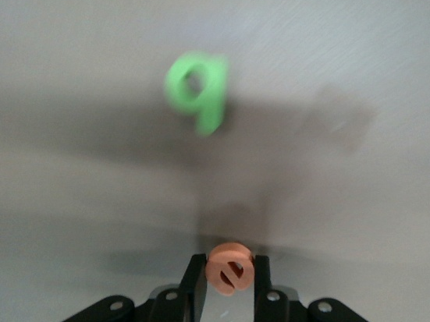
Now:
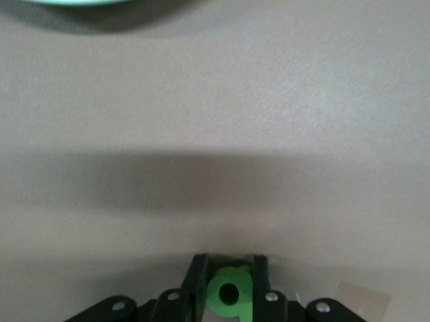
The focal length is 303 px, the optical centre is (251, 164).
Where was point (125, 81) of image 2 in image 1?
out of view
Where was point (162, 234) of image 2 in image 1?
[116, 0]
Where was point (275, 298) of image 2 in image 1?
on the gripper
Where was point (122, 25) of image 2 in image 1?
out of view
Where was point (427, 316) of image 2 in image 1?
[407, 146]
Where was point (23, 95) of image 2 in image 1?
out of view
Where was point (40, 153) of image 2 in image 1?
out of view
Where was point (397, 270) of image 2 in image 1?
[384, 86]
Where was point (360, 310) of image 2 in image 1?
[334, 128]
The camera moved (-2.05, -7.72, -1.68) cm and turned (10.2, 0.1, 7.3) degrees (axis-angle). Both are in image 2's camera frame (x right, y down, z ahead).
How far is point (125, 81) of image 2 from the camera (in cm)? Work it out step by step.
In image 1: out of view, so can't triangulate
Depth ≈ 15.3 cm
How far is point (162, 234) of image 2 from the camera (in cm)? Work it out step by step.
In image 1: (116, 0)
Lens distortion: small
With the camera's turn undone = (116, 0) rotated by (-10.2, -0.1, -7.3) degrees = (110, 81)
Disparity in y = 81 − 234 = -153 px
Pixels from centre = 81 − 164 = -83 px
Depth = (focal length × move down − pixels from centre × move ahead) ÷ disparity = (303 × (-7.72) − (-83) × (-1.68)) ÷ (-153) = (-2339.16 − 139.44) ÷ (-153) = -2478.6 ÷ (-153) = 16.2 cm
